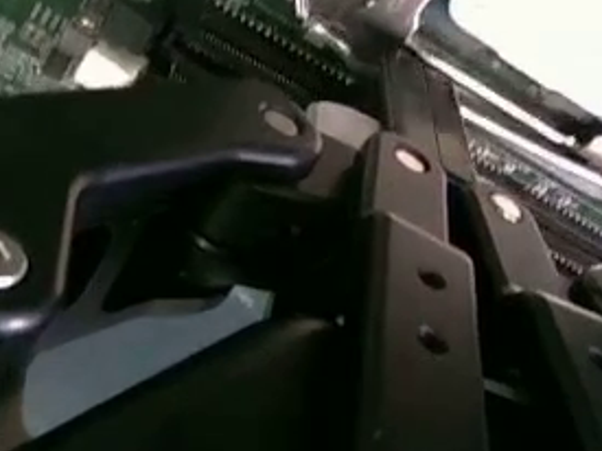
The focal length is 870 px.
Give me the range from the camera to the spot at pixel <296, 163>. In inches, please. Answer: Around 4.3 inches.
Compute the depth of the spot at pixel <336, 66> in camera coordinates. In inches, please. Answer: Around 6.0 inches.
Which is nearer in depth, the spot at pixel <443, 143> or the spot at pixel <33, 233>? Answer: The spot at pixel <33, 233>.
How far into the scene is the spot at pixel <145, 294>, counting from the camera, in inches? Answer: Around 4.5 inches.
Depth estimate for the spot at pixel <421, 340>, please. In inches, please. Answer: Around 3.3 inches.
